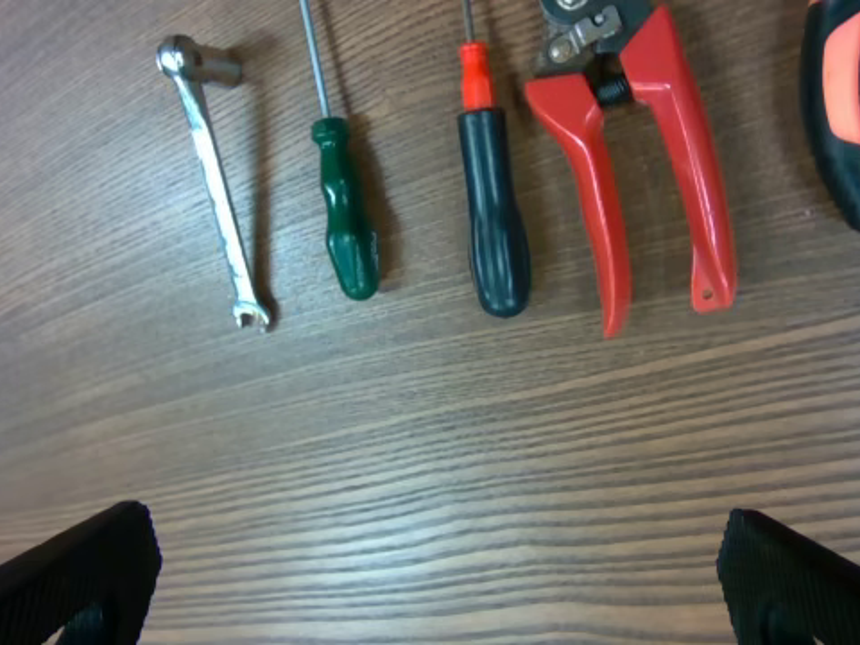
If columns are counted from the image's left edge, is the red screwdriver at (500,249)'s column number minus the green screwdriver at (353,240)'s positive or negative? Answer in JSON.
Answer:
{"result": "positive"}
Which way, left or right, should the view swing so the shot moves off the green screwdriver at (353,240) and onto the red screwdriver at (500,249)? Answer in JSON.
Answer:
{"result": "right"}
